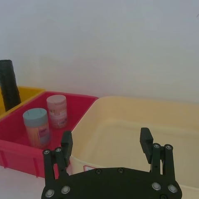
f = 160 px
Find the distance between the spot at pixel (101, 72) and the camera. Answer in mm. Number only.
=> 486
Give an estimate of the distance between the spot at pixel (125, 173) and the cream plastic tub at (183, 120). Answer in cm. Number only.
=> 34.7
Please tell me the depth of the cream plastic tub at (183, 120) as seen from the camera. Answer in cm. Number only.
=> 40.3
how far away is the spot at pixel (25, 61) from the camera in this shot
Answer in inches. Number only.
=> 21.9
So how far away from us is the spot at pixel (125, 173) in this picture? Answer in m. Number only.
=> 0.113
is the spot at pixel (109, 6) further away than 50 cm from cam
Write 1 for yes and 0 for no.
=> 0
